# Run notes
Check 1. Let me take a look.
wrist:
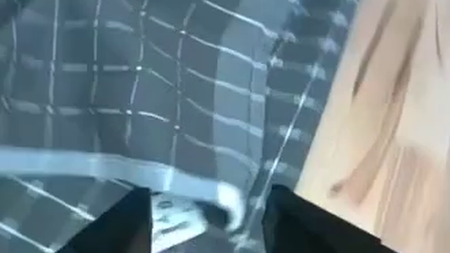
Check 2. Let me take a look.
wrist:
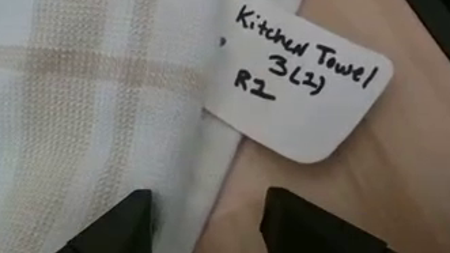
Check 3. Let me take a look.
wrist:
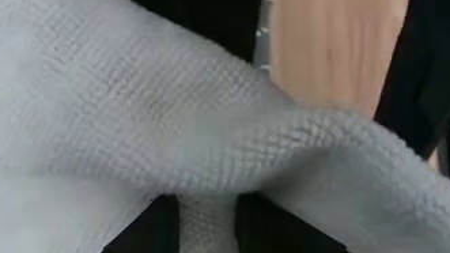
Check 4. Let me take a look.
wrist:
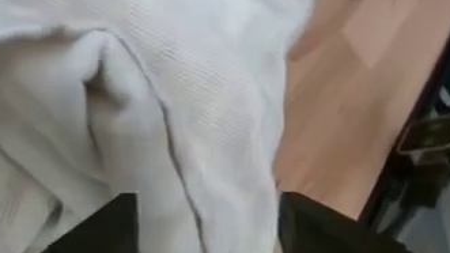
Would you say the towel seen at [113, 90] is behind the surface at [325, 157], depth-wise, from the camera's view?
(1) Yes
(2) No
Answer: 2
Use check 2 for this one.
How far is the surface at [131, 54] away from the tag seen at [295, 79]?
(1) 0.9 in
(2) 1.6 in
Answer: 2
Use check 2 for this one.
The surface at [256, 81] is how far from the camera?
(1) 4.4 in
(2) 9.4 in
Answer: 1
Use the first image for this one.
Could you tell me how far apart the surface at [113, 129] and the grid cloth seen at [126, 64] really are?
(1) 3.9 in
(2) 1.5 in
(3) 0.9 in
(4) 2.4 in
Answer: 4
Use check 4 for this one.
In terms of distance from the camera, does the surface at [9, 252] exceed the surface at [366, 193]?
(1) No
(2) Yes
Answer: 1
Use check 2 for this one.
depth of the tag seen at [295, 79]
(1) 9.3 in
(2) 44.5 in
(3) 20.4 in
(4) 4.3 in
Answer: 4
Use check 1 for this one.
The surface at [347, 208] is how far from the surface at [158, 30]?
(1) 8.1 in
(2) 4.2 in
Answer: 1
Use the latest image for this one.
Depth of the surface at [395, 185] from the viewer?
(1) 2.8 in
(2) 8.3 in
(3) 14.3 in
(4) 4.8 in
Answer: 3
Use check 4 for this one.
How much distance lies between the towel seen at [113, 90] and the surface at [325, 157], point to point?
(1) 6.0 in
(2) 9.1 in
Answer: 2
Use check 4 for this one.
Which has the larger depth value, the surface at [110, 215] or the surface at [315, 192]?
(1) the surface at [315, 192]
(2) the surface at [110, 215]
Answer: 1
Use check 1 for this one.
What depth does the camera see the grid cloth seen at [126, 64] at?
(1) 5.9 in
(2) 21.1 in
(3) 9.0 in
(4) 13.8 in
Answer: 4
